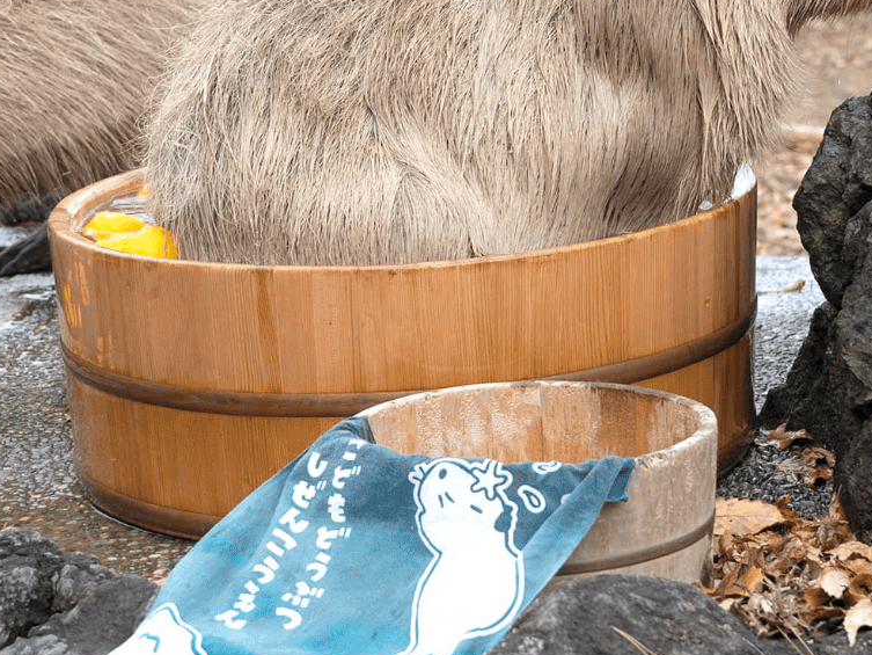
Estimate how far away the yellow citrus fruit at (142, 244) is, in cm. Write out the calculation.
Opposite edges: (97, 240), (177, 251)
Real size ≈ 16.9 cm
Apparent size = √((177 - 97)² + (251 - 240)²) = 81 px
Focal length ≈ 1730 px
Depth = focal length × real size / apparent size = 1730 × 16.9 / 81 = 361.0 cm
